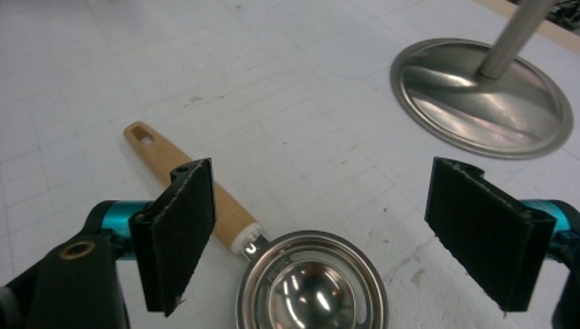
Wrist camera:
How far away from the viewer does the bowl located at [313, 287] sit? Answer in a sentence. The estimated depth of the bowl located at [313, 287] from the camera is 147 millimeters.
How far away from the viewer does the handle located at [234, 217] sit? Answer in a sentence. The estimated depth of the handle located at [234, 217] from the camera is 160 millimeters.
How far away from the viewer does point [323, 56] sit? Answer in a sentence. The estimated depth of point [323, 56] from the camera is 275 millimeters.
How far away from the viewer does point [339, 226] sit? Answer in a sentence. The estimated depth of point [339, 226] from the camera is 180 millimeters.
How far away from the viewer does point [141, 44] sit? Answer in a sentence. The estimated depth of point [141, 44] from the camera is 278 millimeters.
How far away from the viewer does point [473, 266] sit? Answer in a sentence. The estimated depth of point [473, 266] from the camera is 81 millimeters.
